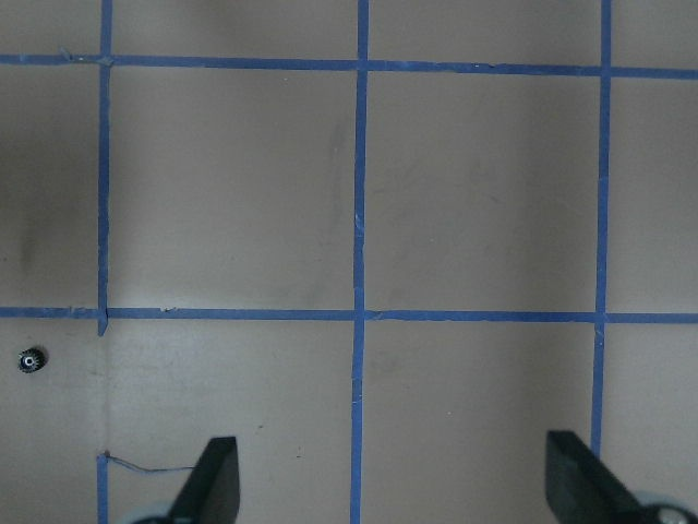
1. Suppose you drive the end effector forward by 60 cm. Would you still come up short of the small black bearing gear near (33, 359)? Answer yes or no.
no
2. To get my fingers lined up with the small black bearing gear near (33, 359), which way and how far do I move sideways?
Close to 31.5 cm left.
